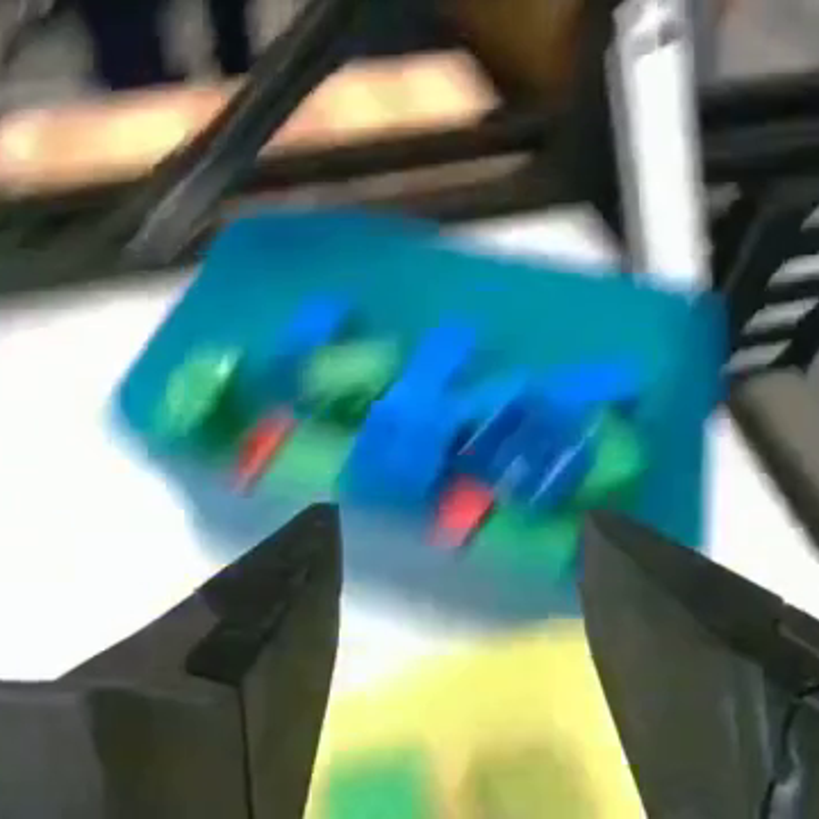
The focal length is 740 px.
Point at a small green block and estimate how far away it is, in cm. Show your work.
Position in the image: (378, 786)
Edge pixels: (326, 784), (428, 784)
Size in pixels = 428 − 326 = 102 px
Actual size ≈ 2.8 cm
Depth = focal length × actual size / size in pixels = 740 × 2.8 / 102 = 20.3 cm
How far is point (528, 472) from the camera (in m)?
0.248
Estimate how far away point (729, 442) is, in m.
0.301
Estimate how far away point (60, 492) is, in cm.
28.9
